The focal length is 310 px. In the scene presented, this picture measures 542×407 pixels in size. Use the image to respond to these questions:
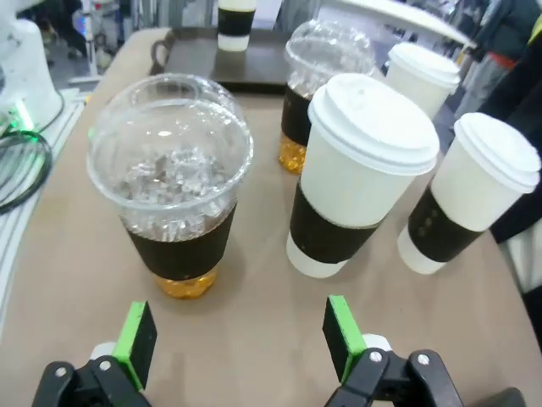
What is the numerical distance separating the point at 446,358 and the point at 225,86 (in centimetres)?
46.8

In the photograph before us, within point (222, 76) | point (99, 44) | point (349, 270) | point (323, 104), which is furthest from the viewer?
point (99, 44)

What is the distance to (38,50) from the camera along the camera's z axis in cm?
45.9

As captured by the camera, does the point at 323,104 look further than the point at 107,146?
Yes

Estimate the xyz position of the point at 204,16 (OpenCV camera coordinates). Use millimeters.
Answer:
(-530, -1547, 2060)

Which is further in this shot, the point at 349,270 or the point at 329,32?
the point at 349,270

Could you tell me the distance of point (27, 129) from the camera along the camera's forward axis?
523 millimetres

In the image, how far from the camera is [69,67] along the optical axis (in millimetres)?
2189

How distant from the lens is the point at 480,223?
0.728 ft

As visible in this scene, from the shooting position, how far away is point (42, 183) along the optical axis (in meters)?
0.477

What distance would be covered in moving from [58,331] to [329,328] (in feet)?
0.761

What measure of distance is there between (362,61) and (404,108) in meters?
0.092

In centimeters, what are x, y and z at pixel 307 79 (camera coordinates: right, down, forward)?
(3.4, -12.3, 26.6)

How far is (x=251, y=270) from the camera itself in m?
0.280

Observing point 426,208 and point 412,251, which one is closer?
point 426,208

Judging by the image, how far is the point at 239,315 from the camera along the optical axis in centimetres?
25.0

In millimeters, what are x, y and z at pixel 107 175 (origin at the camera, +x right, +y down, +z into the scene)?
(-77, -17, 129)

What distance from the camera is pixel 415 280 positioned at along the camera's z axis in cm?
29.8

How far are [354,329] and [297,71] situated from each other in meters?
0.240

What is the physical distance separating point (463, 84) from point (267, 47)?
290.1 cm

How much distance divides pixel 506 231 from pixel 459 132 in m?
0.280

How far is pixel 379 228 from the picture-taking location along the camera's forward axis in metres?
0.337

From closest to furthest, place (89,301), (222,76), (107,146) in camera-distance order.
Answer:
(107,146) < (89,301) < (222,76)
